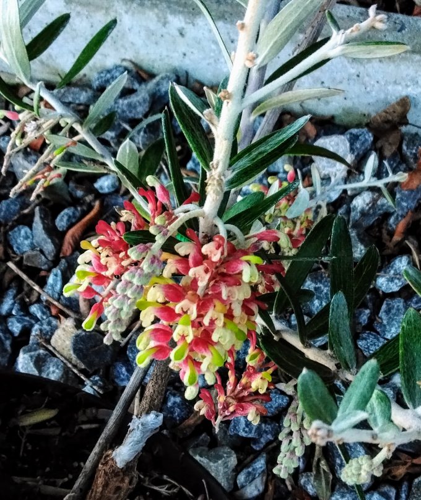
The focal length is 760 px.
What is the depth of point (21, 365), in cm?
50.3
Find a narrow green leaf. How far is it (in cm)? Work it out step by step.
Position in the image: (173, 161)
Edges: (163, 111), (182, 203)
Apparent span = sqrt((182 - 163)^2 + (203 - 111)^2) = 94 px
Real span ≈ 4.4 cm
Distance = focal length * real span / apparent span = 760 * 4.4 / 94 = 35.6 cm
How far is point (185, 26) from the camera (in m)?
0.534
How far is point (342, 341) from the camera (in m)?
0.353
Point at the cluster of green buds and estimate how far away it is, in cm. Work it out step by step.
Position in the image: (292, 440)
Edges: (284, 478), (299, 403)
Apparent span = sqrt((299 - 284)^2 + (478 - 403)^2) = 76 px
Real span ≈ 3.9 cm
Distance = focal length * real span / apparent span = 760 * 3.9 / 76 = 39.0 cm
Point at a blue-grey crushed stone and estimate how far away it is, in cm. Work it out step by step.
Position in the image: (45, 232)
Edges: (38, 206), (52, 260)
Apparent span = sqrt((52 - 38)^2 + (260 - 206)^2) = 56 px
Real span ≈ 3.9 cm
Distance = focal length * real span / apparent span = 760 * 3.9 / 56 = 52.9 cm
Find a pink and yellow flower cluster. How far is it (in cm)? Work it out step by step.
Position in the image: (205, 306)
Edges: (145, 364), (264, 231)
Apparent span = sqrt((264 - 145)^2 + (364 - 231)^2) = 178 px
Real span ≈ 7.5 cm
Distance = focal length * real span / apparent span = 760 * 7.5 / 178 = 32.0 cm
